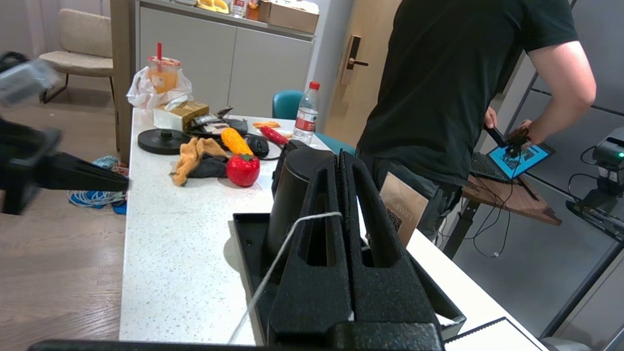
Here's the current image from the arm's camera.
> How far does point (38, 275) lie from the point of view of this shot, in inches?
55.4 in
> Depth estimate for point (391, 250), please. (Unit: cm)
8.3 cm
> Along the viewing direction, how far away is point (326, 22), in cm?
233.4 cm
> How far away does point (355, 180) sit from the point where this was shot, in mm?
115 mm
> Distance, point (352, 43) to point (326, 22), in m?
0.242 m
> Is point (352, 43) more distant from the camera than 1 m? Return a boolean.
True
